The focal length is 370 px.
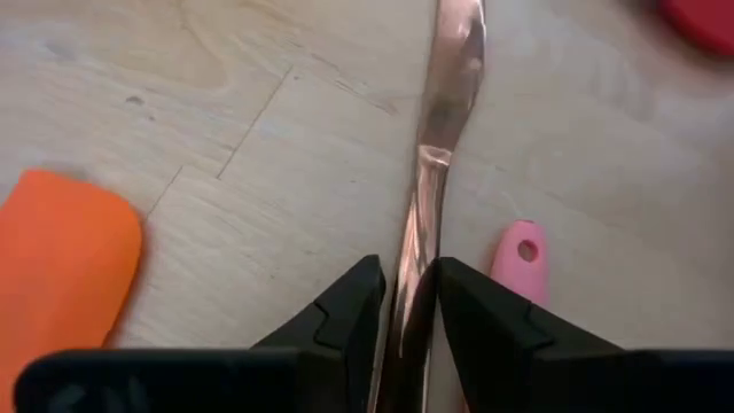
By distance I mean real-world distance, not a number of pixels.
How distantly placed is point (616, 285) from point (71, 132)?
0.155m

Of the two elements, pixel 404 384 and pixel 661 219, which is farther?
pixel 661 219

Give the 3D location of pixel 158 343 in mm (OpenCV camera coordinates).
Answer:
(-49, 32, 86)

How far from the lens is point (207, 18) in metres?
0.104

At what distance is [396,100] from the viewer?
0.358ft

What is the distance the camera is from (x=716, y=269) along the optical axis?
117 mm

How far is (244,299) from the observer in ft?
0.297

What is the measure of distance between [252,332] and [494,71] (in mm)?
105

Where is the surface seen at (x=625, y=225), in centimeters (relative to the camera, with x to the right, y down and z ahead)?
(8.0, 0.5, 11.5)

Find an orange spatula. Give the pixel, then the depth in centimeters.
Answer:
(63, 258), 8.7 centimeters

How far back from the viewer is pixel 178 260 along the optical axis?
9.0 cm

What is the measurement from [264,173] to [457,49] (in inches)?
2.78

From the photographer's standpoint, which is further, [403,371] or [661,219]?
[661,219]

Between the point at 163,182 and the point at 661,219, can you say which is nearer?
the point at 163,182

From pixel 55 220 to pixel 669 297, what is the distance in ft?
0.557

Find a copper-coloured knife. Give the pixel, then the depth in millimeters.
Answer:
(434,149), 109 millimeters

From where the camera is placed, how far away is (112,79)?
0.096 metres

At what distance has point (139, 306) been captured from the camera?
0.286 feet

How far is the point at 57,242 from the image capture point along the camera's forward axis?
0.087 meters
